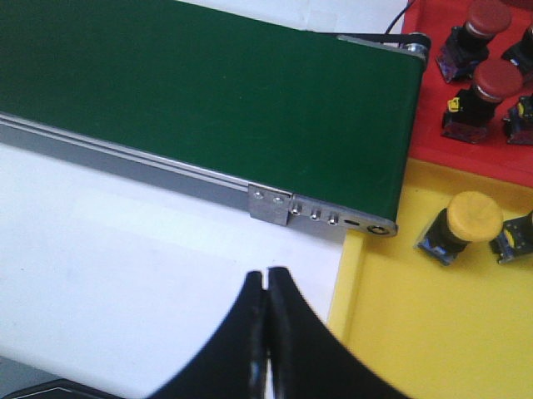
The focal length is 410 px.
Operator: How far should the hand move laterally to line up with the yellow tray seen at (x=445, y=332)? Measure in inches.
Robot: right 5.5 inches
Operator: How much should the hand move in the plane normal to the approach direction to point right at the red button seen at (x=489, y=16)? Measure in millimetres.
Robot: right 192 millimetres and up 86 millimetres
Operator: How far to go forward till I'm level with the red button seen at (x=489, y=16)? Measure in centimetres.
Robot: ~29.5 centimetres
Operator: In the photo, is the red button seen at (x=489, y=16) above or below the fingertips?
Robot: above
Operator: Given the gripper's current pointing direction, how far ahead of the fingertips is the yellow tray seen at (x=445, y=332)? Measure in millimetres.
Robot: ~172 millimetres
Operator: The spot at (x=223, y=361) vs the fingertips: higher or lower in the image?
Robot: lower
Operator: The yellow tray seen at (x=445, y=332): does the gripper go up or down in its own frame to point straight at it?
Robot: down
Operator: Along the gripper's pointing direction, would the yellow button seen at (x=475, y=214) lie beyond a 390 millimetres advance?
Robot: nope
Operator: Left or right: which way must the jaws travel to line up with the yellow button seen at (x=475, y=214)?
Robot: right
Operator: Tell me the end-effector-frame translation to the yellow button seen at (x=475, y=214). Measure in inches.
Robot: right 5.7 inches, down 1.8 inches and forward 6.7 inches
